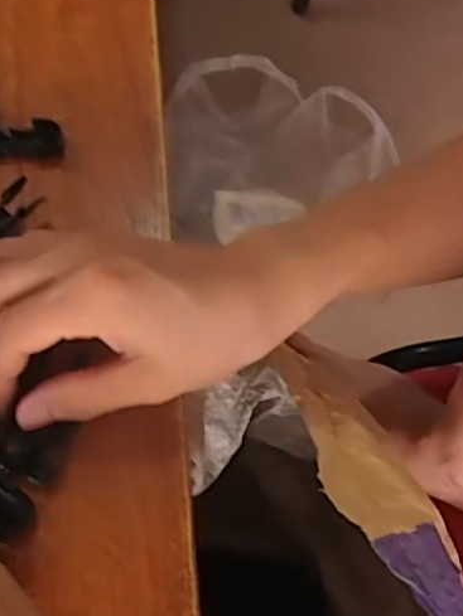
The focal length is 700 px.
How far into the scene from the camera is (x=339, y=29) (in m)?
1.165

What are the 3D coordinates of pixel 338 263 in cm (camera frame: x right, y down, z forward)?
(4.2, -1.7, 28.4)

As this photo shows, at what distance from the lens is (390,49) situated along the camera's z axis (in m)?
1.175

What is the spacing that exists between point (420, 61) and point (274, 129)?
1.426 feet

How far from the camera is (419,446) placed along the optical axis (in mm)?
422

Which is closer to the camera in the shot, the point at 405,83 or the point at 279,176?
the point at 279,176

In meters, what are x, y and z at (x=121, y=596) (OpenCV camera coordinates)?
(-0.042, 0.111, 0.258)

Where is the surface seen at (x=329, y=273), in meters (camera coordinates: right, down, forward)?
(0.038, -0.013, 0.281)

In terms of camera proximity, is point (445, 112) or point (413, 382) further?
point (445, 112)

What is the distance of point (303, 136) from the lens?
0.868 m

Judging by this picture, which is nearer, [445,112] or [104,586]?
[104,586]

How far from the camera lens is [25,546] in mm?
267

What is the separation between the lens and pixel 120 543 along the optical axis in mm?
266

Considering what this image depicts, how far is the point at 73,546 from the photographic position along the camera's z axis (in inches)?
10.49

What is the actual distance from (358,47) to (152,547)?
1.056 metres

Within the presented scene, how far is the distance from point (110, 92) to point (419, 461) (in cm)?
27.2

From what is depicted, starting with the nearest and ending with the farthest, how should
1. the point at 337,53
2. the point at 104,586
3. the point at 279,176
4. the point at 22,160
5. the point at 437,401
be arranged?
1. the point at 104,586
2. the point at 22,160
3. the point at 437,401
4. the point at 279,176
5. the point at 337,53

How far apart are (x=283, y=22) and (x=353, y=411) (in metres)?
0.878

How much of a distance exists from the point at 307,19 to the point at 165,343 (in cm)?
103.2

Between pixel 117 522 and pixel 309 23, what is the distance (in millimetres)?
1051

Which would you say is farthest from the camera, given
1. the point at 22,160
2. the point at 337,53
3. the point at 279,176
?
the point at 337,53

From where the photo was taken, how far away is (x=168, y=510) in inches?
10.72

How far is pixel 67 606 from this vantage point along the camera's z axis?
257 mm
